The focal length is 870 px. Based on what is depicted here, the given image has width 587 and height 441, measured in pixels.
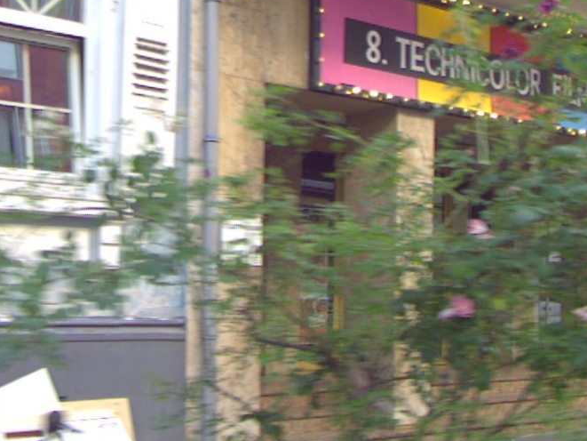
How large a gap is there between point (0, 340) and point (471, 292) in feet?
4.44

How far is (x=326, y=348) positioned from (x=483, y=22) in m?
1.07

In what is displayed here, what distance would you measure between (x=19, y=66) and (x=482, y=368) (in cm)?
445

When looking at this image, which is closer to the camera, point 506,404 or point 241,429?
point 506,404

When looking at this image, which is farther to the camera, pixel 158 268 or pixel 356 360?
pixel 356 360

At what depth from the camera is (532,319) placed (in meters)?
2.84

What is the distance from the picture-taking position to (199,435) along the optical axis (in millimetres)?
6590

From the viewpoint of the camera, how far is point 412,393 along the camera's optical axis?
290cm

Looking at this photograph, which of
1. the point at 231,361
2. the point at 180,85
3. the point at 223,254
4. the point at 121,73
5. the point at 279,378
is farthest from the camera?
the point at 180,85

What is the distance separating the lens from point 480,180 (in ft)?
9.63

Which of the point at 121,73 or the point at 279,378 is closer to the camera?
the point at 279,378

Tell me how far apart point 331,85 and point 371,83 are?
0.54m

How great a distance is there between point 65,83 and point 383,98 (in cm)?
307

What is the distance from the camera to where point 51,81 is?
788cm

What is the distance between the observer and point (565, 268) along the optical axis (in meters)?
2.67

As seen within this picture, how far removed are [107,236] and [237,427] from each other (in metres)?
4.71

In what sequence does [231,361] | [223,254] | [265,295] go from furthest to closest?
[231,361] → [265,295] → [223,254]

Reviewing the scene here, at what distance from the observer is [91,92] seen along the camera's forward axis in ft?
21.0

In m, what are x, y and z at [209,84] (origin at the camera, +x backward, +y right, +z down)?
(-6.71, -0.65, -0.99)

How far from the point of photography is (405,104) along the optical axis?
8412mm

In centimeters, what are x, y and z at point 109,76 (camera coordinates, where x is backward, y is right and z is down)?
(-631, -134, -101)

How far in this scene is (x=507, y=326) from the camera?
8.91 ft

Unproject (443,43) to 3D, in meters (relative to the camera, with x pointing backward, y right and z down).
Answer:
(-2.89, 0.44, -0.52)
